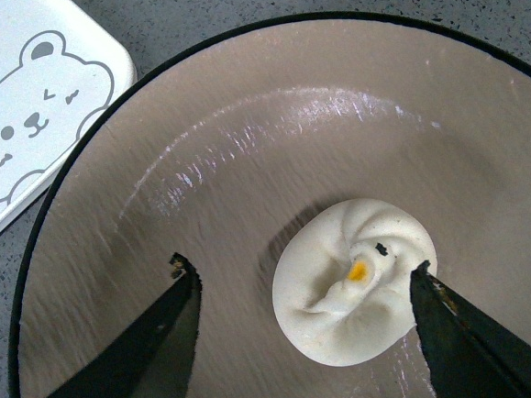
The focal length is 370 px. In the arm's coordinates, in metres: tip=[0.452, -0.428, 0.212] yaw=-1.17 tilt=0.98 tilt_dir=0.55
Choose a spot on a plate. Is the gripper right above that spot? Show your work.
Plate: at (290, 116)
Where the gripper would land: (309, 299)
Error right in the picture ≈ -0.006 m
Error up in the picture ≈ 0.082 m
Picture right, in the arm's axes = (cos(yaw), sin(yaw)) = (cos(-1.17), sin(-1.17)) = (0.390, -0.921)
Picture up, in the arm's axes = (-sin(yaw), cos(yaw)) = (0.921, 0.390)
Move = error right × picture right + error up × picture up = -0.006 × (0.390, -0.921) + 0.082 × (0.921, 0.390) = (0.073, 0.038) m
New position = tip + move = (0.452, -0.428) + (0.073, 0.038) = (0.525, -0.390) m
Length of the move = √(0.073² + 0.038²) = 0.082 m
Lined up (within 0.02 m)? 0.082 ≥ 0.02, so no
